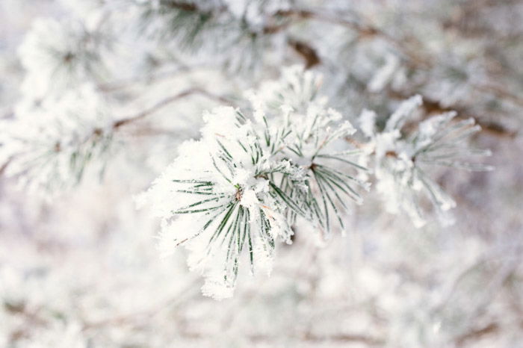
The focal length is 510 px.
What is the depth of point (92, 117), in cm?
31.8
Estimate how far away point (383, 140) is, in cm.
28.0
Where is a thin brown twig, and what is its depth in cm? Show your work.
Pixel: (168, 102)
Edges: (114, 122), (226, 98)
Size in pixels = √((226 - 114)² + (122 - 98)²) = 115 px
Actual size ≈ 7.5 cm
Distance = focal length × actual size / size in pixels = 510 × 7.5 / 115 = 33.3 cm
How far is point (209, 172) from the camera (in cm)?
21.3
